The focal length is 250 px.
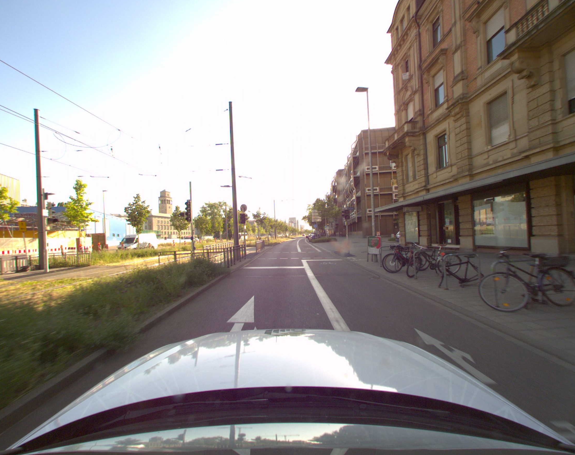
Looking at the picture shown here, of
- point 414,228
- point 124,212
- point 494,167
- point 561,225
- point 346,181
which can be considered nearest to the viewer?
point 561,225

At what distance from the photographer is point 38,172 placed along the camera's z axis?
15.4m

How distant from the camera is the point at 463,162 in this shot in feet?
47.4

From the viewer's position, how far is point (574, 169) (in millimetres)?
8974

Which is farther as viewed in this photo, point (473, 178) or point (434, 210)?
point (434, 210)

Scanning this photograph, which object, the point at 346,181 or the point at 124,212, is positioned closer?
the point at 124,212

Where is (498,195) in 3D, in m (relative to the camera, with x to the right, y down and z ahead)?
(10.08, -1.51, 12.31)

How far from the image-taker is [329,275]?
30.4ft

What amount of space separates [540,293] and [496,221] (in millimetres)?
9434

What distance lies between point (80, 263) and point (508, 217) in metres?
24.0

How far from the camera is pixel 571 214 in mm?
9674

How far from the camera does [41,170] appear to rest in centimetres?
1556

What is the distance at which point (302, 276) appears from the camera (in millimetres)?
8924

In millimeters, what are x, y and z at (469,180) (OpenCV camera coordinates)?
(9955, -2531, 14137)

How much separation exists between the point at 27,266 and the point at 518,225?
1011 inches

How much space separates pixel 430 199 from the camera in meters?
15.6

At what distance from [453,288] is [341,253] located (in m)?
11.6

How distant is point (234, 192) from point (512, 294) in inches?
535

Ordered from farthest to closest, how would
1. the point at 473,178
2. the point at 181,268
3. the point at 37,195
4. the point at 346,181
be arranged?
the point at 346,181
the point at 37,195
the point at 473,178
the point at 181,268

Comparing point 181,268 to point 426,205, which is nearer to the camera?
point 181,268

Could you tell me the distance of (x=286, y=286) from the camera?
7322 mm

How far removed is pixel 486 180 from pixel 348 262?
6738 millimetres

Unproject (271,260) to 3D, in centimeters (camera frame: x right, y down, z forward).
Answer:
(-94, 190, 1482)
